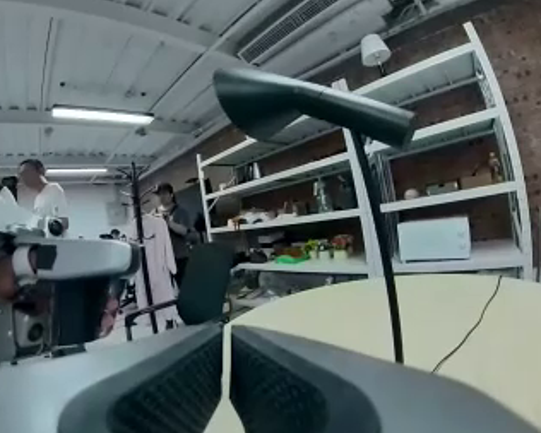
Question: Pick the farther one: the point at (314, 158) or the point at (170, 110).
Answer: the point at (170, 110)

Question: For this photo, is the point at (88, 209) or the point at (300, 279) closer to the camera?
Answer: the point at (300, 279)

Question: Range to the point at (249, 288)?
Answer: 3.19 metres

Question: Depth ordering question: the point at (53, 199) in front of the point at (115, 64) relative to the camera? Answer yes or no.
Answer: yes

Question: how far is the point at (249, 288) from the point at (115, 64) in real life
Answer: 3.03 metres

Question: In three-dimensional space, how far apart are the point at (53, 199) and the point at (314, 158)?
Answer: 2.50 metres

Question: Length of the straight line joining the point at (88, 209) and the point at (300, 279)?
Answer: 4.41 metres

